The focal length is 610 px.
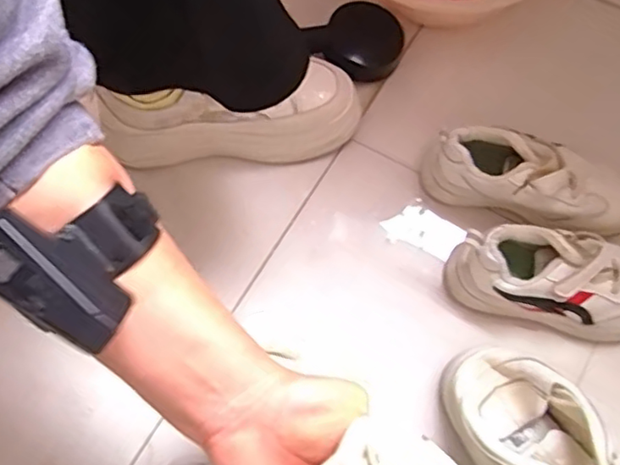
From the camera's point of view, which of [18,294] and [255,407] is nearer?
[18,294]

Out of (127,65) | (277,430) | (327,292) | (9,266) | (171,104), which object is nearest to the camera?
(9,266)

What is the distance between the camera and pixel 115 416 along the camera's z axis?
20.71 inches

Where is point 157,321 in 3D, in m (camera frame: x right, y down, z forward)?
(-0.076, 0.044, 0.306)

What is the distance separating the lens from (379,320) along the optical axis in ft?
1.828

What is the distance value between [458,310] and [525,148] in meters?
0.154

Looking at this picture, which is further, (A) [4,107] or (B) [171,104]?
(B) [171,104]

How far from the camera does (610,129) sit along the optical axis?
615 mm

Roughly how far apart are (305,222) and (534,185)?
0.697 feet

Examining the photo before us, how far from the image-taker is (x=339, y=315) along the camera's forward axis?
56.5 cm

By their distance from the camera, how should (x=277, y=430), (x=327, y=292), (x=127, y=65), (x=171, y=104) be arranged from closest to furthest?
(x=277, y=430) → (x=127, y=65) → (x=171, y=104) → (x=327, y=292)

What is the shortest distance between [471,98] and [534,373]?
301mm

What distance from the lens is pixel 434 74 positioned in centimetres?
64.3

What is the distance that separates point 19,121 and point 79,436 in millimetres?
347

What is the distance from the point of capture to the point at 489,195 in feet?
1.777

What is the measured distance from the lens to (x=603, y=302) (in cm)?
49.6

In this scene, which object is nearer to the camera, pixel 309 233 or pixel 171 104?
pixel 171 104

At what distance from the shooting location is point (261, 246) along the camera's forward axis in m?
0.590

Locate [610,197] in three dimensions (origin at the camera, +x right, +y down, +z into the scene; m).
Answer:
(0.264, -0.031, 0.530)

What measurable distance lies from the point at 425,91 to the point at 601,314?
27.6cm

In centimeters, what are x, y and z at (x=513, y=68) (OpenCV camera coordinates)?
(21.9, -17.7, 64.6)

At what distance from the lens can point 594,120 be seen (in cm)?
62.3

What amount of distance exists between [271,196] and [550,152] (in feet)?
0.850
